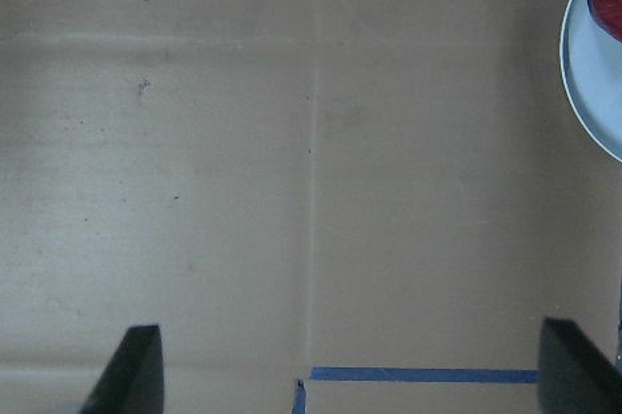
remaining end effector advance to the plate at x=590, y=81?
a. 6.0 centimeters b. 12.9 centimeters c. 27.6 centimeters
c
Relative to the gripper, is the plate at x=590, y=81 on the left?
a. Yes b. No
b
